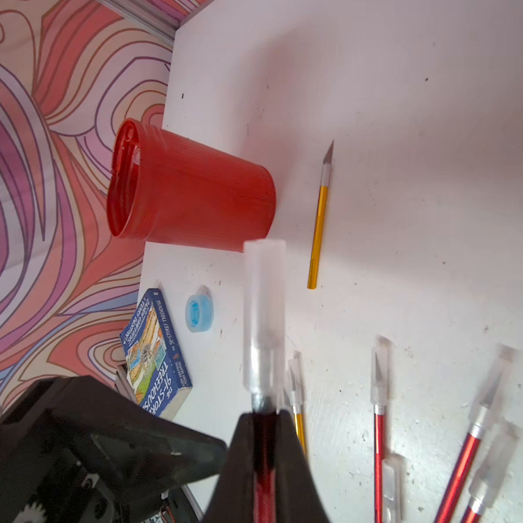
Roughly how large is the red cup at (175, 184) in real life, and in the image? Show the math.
True span ≈ 17.7 cm
Edge pixels: (112, 176), (275, 198)
Span in pixels = √((275 − 112)² + (198 − 176)²) = 164 px
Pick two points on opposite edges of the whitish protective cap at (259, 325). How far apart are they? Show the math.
True span ≈ 1.3 cm
Edge pixels: (244, 325), (284, 325)
Span in pixels = 284 − 244 = 40 px
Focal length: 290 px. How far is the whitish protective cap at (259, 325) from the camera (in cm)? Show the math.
Distance = focal length × true span / span in pixels = 290 × 1.3 / 40 = 9.4 cm
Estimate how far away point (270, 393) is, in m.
0.098
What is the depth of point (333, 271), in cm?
27.7
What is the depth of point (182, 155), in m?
0.265
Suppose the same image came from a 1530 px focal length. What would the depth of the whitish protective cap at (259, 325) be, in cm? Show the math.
Distance = focal length × true span / span in pixels = 1530 × 1.3 / 40 = 49.7 cm
